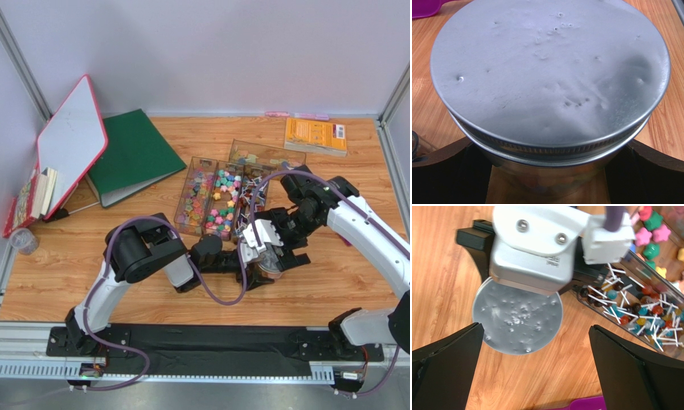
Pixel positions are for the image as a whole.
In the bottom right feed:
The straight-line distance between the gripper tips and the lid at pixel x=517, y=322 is 2.8cm.
